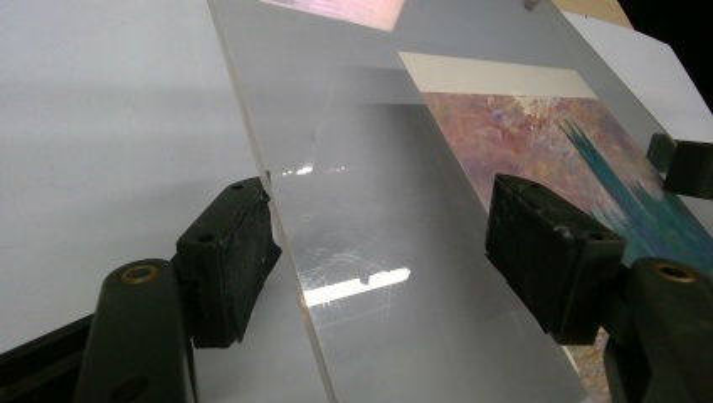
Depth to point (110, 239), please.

Approx. 10.1 centimeters

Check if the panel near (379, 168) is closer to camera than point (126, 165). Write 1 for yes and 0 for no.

0

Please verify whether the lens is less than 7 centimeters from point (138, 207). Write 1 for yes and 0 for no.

0

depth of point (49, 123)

Approx. 10.5 centimeters

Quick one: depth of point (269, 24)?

Approx. 15.5 centimeters

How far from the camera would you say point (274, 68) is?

Approx. 14.8 centimeters

